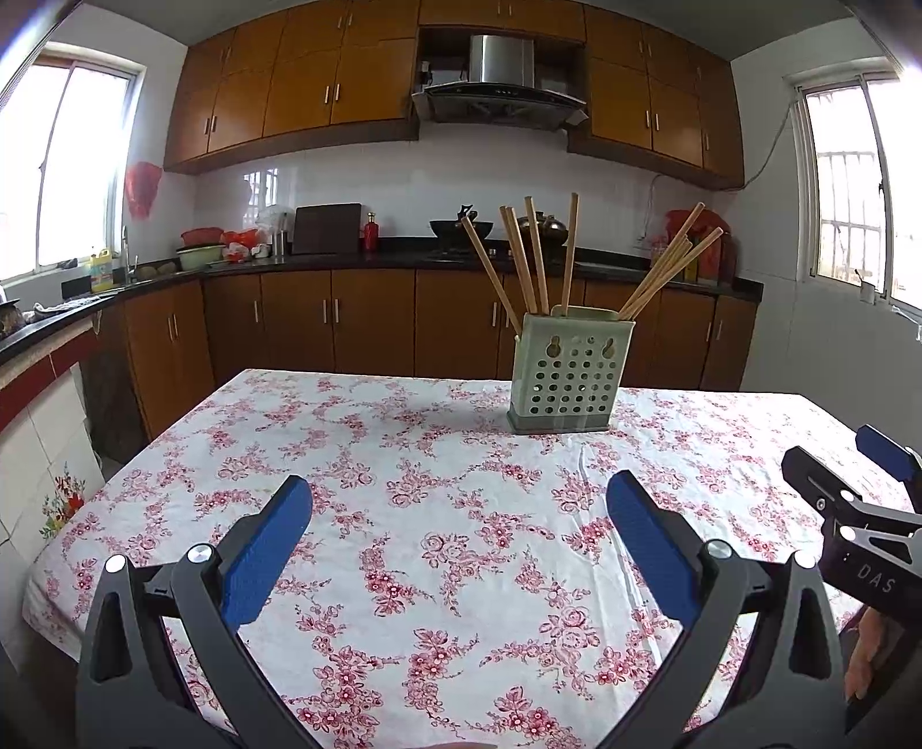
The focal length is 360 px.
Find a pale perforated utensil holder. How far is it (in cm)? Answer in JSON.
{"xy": [568, 367], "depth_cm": 38.6}
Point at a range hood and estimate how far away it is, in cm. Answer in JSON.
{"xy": [501, 94], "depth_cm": 129.2}
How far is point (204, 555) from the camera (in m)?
0.06
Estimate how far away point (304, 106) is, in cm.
132.7
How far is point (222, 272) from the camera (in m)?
1.44
